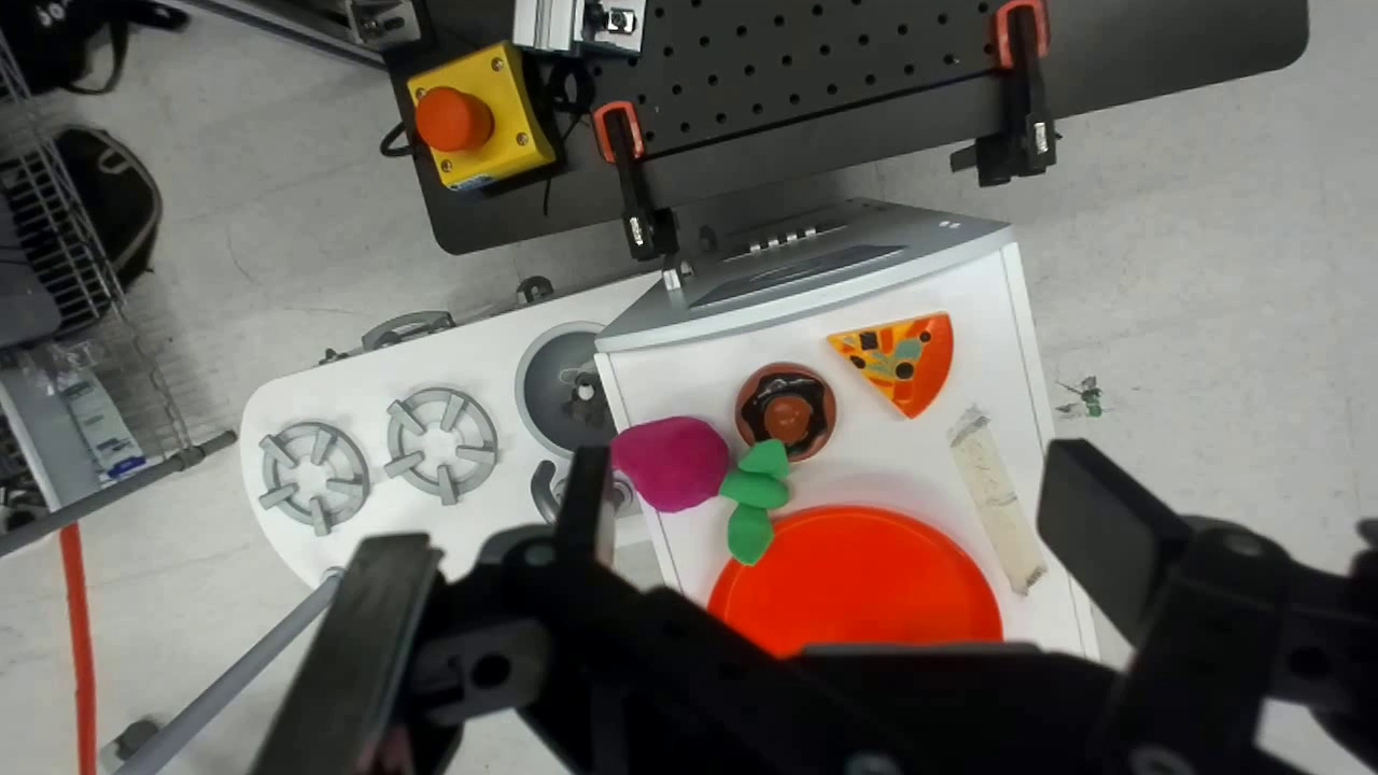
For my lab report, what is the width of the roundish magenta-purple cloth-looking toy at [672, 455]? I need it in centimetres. 6.1 centimetres
